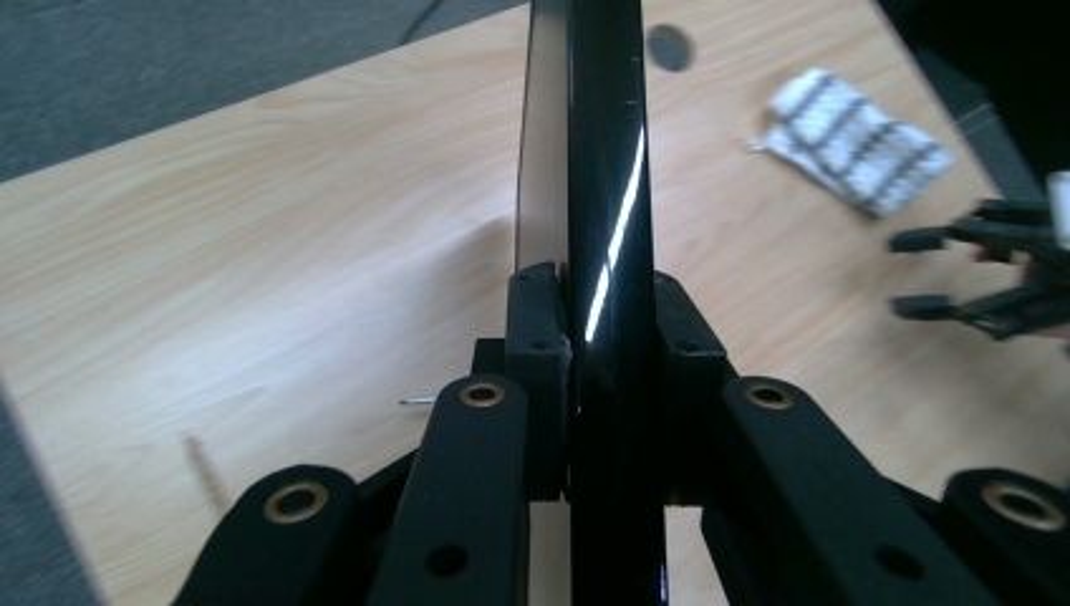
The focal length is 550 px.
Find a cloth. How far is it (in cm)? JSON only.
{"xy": [864, 152], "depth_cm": 47.7}
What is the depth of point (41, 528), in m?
0.880
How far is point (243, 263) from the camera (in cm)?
37.1
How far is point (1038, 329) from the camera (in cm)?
36.5
